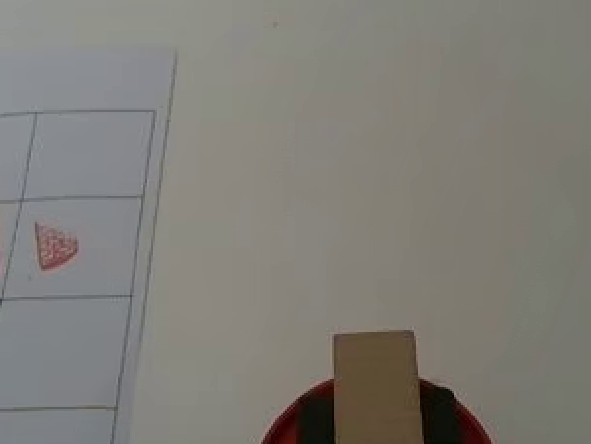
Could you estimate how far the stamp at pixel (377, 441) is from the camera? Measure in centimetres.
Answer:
16.0 cm
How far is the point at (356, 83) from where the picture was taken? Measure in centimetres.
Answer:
26.5 cm
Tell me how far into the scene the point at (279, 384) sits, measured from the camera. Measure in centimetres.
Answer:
22.1 cm
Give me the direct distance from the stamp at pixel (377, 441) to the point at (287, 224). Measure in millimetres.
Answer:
97 mm
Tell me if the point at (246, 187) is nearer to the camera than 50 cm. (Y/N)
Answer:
Y
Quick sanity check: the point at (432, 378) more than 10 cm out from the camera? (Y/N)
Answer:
Y
